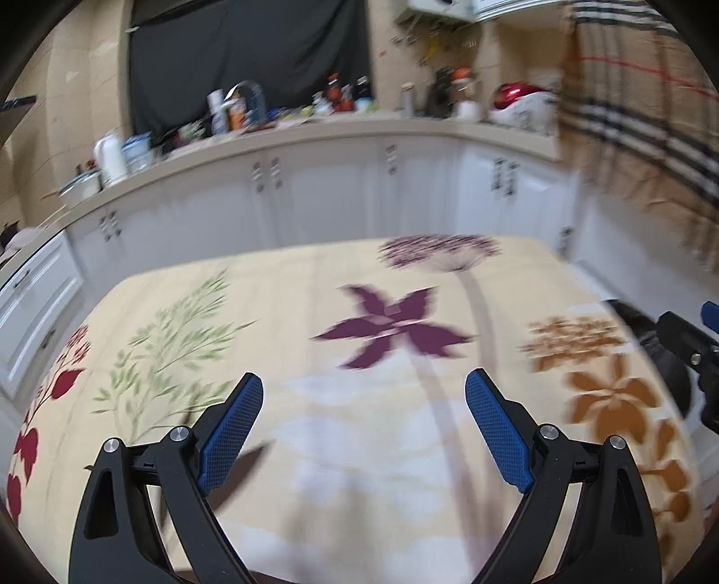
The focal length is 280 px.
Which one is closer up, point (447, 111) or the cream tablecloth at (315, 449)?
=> The cream tablecloth at (315, 449).
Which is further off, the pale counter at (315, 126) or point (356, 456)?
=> The pale counter at (315, 126).
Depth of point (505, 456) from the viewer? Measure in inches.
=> 2.7 in.
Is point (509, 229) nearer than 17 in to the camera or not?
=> No.
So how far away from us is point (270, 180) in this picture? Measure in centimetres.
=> 91.0 cm.
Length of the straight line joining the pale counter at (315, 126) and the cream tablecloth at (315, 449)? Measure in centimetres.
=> 97.1 cm.
